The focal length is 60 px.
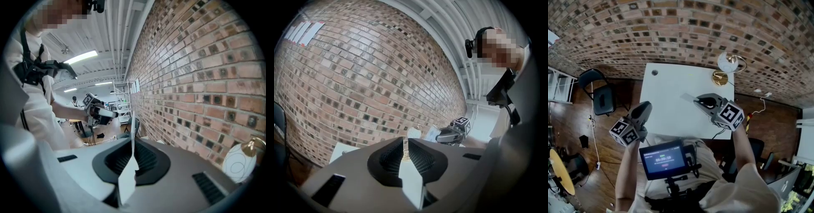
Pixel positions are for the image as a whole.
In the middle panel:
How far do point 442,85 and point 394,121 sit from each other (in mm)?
867

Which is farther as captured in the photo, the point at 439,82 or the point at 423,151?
the point at 439,82

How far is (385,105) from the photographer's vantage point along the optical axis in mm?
515

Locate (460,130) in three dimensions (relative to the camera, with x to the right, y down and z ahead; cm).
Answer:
(24.3, 11.4, 21.5)

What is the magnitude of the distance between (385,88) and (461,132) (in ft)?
1.844

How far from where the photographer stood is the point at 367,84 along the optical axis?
0.419 metres

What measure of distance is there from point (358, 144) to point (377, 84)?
0.582 metres

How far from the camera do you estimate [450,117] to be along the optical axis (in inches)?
50.30

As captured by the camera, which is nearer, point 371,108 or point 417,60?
point 371,108

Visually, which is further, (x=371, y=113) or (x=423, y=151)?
(x=371, y=113)

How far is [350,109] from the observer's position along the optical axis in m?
0.386

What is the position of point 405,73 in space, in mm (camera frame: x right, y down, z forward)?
(-2, -303, 550)

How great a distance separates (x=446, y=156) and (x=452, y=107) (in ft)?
5.023

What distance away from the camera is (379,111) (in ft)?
1.644

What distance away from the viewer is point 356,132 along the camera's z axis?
0.429 metres

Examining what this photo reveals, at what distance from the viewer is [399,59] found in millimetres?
496

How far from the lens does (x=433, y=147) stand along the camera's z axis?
0.199 feet
